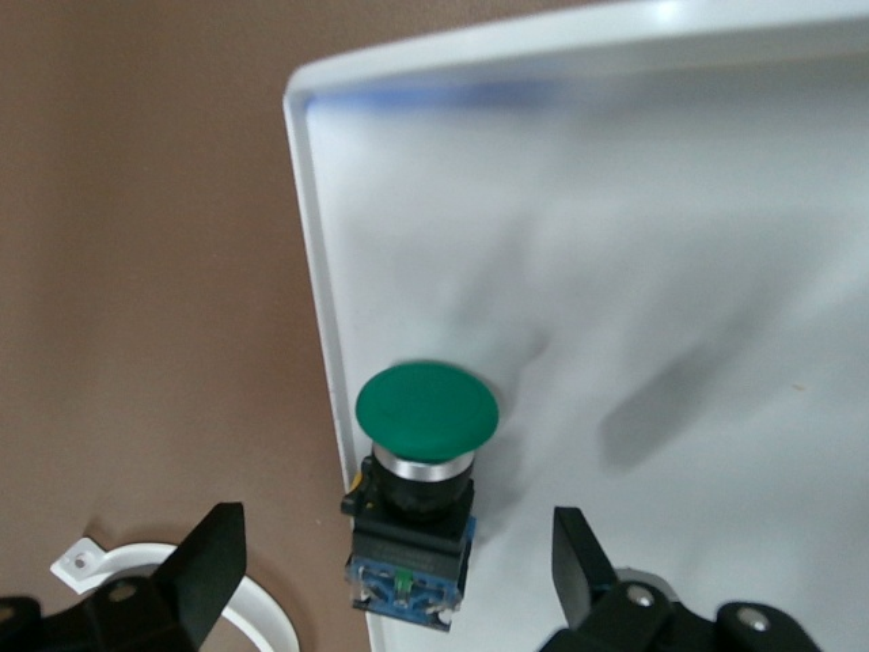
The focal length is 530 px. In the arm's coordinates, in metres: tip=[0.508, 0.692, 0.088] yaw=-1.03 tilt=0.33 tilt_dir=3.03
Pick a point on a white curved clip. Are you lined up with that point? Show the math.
White curved clip: pixel (86, 564)
Spot straight below the gripper: (403, 519)
Error right in the image ≈ -0.239 m
Error up in the image ≈ -0.150 m
Image right, in the arm's axes = (cos(yaw), sin(yaw)) = (cos(-1.03), sin(-1.03)) = (0.515, -0.857)
Image up, in the arm's axes = (-sin(yaw), cos(yaw)) = (0.857, 0.515)
Move = error right * image right + error up * image up = -0.239 * (0.515, -0.857) + (-0.150) * (0.857, 0.515) = (-0.252, 0.128) m
New position = tip + move = (0.508, 0.692) + (-0.252, 0.128) = (0.256, 0.820) m
Distance to move = sqrt((-0.252)^2 + 0.128^2) = 0.283 m
Lined up (within 0.02 m)? 0.283 >= 0.02, so no
